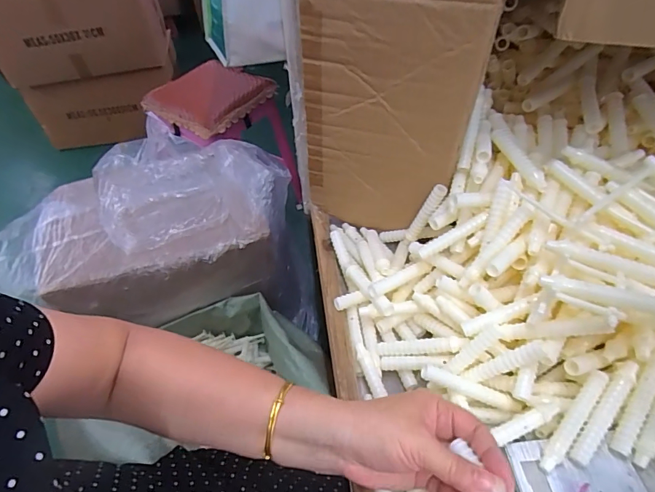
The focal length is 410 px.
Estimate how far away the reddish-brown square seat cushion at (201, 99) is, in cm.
121.2
